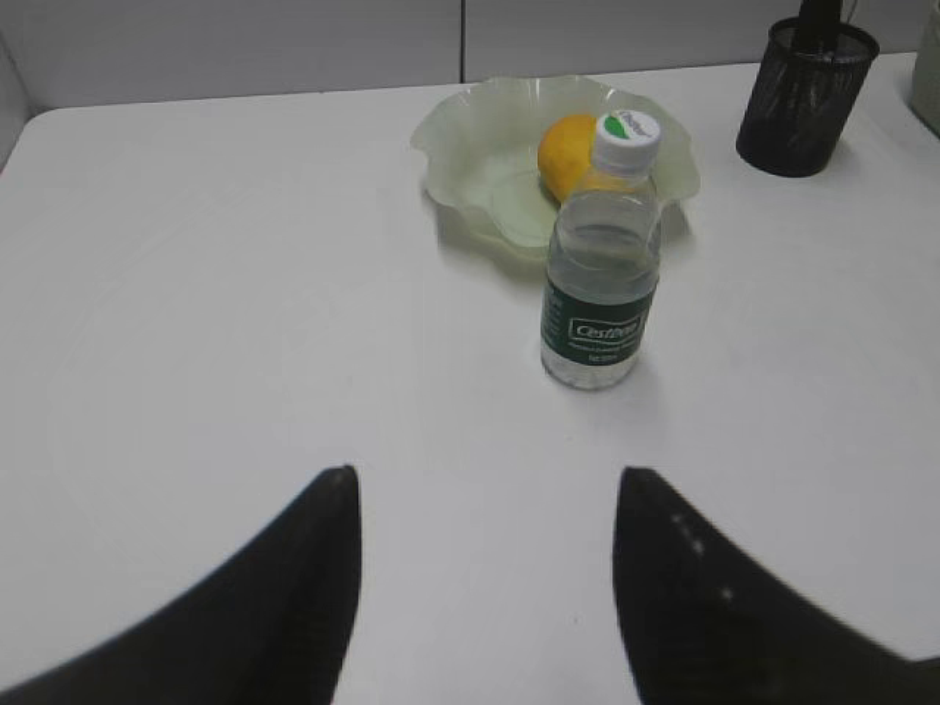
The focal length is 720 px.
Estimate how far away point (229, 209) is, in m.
0.562
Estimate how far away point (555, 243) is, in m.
0.387
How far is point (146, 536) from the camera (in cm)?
37.6
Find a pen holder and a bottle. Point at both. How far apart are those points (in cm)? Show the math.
Pen holder: at (804, 94), depth ≈ 55.9 cm
Bottle: at (602, 272), depth ≈ 37.7 cm
Gap across the image ≈ 23.9 cm
Depth gap = 55.9 − 37.7 = 18.2 cm
Distance = √(gap across the image² + depth gap²) = √(23.9² + 18.2²) = 30.0 cm
